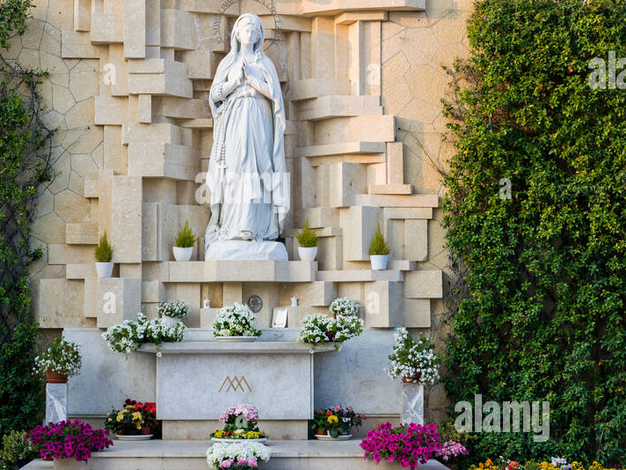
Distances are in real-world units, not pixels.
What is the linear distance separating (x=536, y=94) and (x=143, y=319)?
5.27 meters

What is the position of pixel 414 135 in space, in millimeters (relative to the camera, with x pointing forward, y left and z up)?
(14615, -1218, 1190)

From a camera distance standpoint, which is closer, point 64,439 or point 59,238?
point 64,439

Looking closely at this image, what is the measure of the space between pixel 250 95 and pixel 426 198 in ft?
7.97

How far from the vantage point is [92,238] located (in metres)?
14.2

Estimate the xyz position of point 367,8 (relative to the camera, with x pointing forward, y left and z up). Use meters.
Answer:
(14.59, -0.65, 2.73)

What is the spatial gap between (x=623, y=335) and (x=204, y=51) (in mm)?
5993

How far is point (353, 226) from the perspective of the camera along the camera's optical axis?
570 inches

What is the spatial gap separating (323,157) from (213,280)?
6.97 ft

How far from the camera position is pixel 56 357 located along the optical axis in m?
13.3

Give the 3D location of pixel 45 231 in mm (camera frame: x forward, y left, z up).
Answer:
(14221, 3186, 47)

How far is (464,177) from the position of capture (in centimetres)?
1434

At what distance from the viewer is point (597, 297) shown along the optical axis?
14.0 metres

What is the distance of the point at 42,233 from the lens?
46.6ft

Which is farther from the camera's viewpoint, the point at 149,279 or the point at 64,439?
the point at 149,279

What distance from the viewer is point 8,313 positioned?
46.0ft

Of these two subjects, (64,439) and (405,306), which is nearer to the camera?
(64,439)

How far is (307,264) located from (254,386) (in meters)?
1.77

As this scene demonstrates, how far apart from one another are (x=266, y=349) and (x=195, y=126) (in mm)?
3173

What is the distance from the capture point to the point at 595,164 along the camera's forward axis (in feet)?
46.4

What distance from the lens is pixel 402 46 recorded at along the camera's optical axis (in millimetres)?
14704
